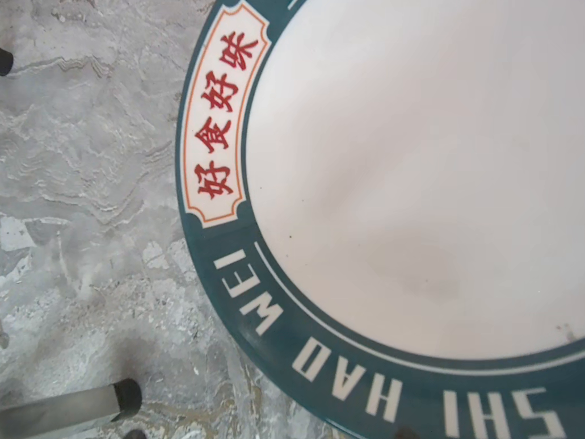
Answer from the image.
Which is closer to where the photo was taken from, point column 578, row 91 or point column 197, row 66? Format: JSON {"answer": "point column 578, row 91"}
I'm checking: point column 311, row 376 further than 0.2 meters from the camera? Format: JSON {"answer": false}
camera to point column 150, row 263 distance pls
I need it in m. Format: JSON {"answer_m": 0.179}
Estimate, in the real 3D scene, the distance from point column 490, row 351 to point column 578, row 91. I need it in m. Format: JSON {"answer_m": 0.081}
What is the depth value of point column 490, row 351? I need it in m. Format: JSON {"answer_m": 0.120}
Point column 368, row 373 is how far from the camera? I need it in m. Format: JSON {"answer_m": 0.123}
